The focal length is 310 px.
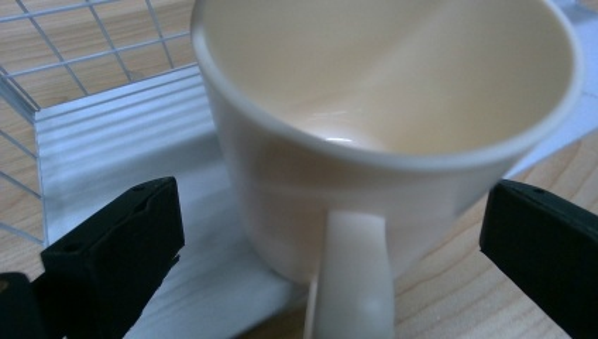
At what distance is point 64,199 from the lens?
0.139 meters

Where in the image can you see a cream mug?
[381, 141]

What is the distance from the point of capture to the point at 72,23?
236 mm

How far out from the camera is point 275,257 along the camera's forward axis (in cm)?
11.4

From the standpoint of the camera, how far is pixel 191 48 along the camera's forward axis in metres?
0.222

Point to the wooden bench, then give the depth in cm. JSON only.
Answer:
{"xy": [457, 290], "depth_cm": 13.9}

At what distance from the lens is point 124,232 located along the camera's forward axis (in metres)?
0.064

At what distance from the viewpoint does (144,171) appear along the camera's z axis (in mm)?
148

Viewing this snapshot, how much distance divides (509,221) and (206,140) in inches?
5.27

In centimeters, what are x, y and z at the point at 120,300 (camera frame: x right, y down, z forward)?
(-3.7, 2.7, 6.3)

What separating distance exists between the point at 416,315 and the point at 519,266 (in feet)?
0.230

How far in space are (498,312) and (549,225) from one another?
0.090 metres

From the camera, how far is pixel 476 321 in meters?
0.132

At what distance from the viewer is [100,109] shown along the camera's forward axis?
0.169 meters

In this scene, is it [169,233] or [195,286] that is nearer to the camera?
[169,233]

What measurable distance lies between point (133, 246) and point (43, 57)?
0.227 metres

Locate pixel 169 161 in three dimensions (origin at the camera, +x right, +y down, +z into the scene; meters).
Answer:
(-0.064, -0.004, 0.152)

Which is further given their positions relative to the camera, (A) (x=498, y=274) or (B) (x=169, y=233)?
(A) (x=498, y=274)

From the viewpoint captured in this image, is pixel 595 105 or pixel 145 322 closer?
pixel 145 322
